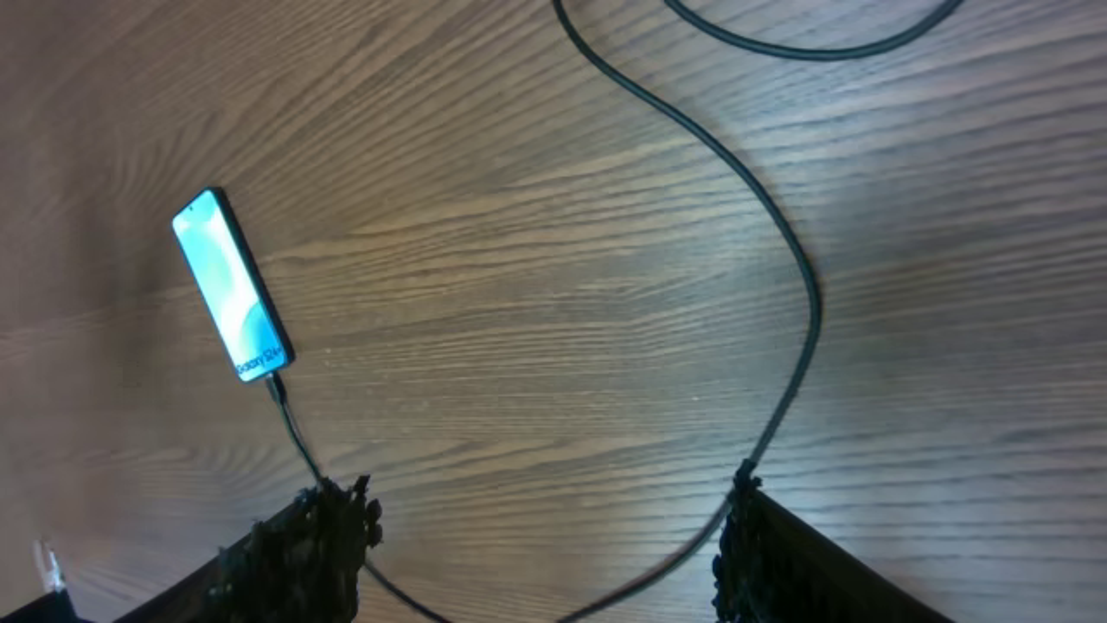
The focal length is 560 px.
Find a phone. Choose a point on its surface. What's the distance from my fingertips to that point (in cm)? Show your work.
Where the fingertips would meet: at (547, 515), depth ≈ 9.5 cm
Phone: at (204, 227), depth ≈ 46.3 cm
Forward = object depth − fingertip depth = 46.3 − 9.5 = 36.8 cm
Right of the fingertips ≈ -28.5 cm
Down from the fingertips ≈ -10.3 cm
Straight-line distance = √(forward² + right² + down²) = √(36.8² + (-28.5)² + (-10.3)²) = 47.7 cm
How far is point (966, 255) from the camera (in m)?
0.246
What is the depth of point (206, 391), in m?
0.535
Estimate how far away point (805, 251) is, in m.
0.275
